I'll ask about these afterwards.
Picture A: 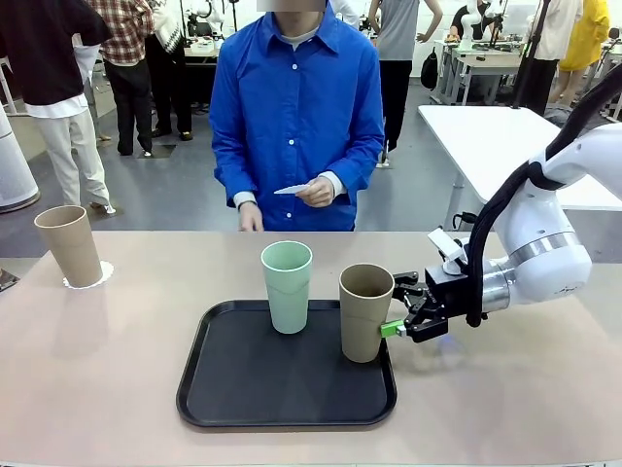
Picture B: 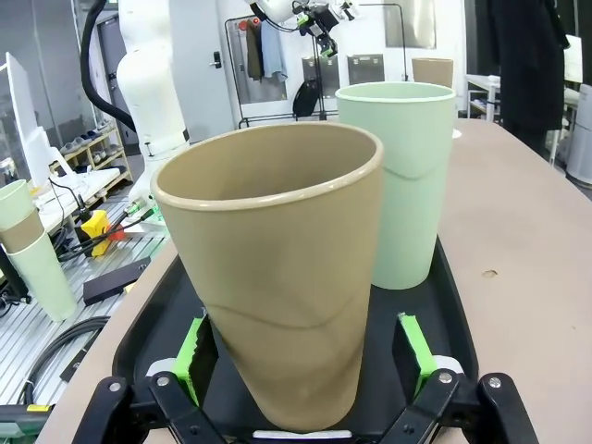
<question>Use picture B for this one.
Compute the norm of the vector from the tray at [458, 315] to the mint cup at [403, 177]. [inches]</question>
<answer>4.3 inches</answer>
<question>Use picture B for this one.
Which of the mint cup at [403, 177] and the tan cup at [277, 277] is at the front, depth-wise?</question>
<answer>The tan cup</answer>
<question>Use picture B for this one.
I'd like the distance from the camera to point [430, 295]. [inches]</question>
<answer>10.2 inches</answer>
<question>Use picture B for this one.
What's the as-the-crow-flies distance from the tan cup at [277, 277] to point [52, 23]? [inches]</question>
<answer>155.2 inches</answer>
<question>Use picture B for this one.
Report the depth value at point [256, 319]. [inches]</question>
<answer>4.4 inches</answer>
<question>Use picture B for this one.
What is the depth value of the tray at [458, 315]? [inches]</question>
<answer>8.8 inches</answer>
